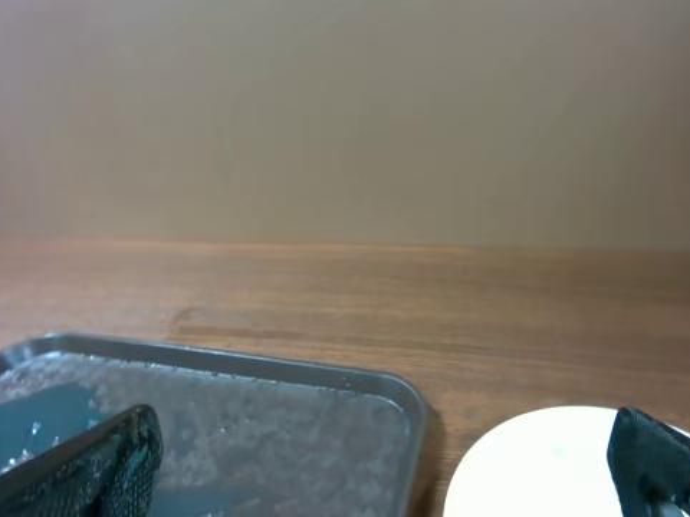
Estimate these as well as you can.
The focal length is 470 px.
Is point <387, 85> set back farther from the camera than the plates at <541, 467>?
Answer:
Yes
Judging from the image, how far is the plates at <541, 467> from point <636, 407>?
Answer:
About 110 millimetres
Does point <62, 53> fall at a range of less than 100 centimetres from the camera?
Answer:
Yes
